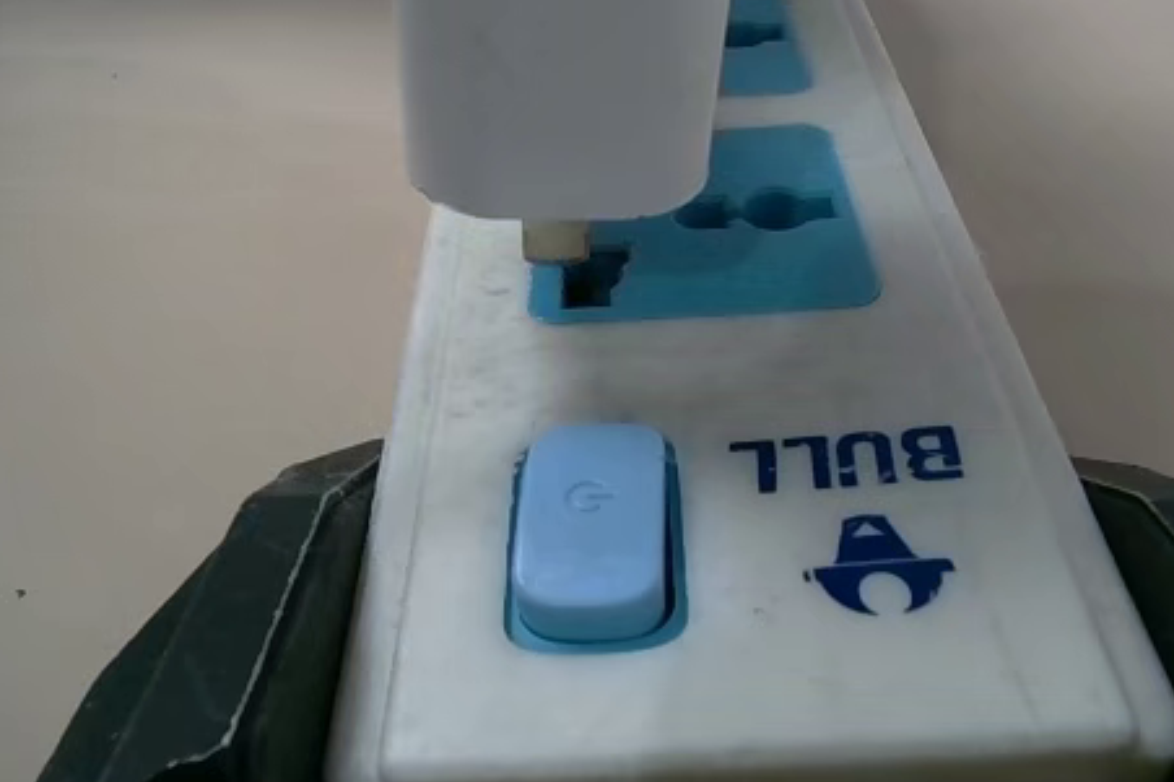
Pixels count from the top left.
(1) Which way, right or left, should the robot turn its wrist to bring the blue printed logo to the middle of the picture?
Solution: right
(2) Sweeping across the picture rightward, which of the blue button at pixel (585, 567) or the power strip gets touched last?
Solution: the power strip
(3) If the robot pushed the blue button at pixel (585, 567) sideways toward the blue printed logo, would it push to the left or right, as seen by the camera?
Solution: right
